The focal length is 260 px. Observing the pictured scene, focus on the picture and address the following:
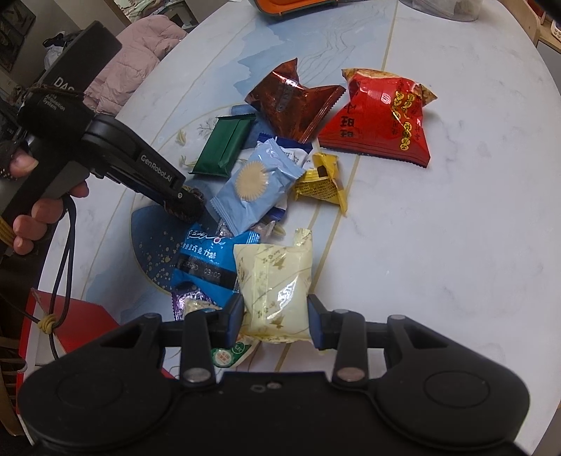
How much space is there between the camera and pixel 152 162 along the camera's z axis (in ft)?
0.493

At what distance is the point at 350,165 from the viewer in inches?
9.34

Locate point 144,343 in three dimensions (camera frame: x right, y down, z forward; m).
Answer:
(-0.041, 0.033, 0.070)

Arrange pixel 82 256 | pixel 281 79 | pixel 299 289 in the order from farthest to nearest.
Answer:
pixel 82 256 → pixel 281 79 → pixel 299 289

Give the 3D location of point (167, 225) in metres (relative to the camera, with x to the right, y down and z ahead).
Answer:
(-0.123, -0.015, 0.282)

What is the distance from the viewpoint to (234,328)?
0.107 metres

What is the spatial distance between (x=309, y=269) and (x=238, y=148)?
187 millimetres

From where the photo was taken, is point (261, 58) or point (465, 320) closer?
point (465, 320)

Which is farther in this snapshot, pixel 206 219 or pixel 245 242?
pixel 206 219

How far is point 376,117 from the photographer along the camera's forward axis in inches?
7.69

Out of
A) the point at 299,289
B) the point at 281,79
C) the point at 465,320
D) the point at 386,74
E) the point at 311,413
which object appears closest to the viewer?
the point at 311,413

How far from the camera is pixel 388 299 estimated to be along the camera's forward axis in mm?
191

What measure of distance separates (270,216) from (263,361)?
4.99 inches

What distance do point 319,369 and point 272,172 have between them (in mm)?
167

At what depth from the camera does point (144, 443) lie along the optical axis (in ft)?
0.108

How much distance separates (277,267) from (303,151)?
0.139m

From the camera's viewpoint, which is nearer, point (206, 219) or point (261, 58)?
point (206, 219)

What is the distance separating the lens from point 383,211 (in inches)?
8.44

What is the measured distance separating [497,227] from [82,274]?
0.514 meters

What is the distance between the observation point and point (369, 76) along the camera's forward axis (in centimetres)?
19.4

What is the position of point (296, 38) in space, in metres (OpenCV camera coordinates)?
(0.036, -0.329, 0.336)

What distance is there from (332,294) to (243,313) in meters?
0.095

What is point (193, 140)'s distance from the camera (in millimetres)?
315
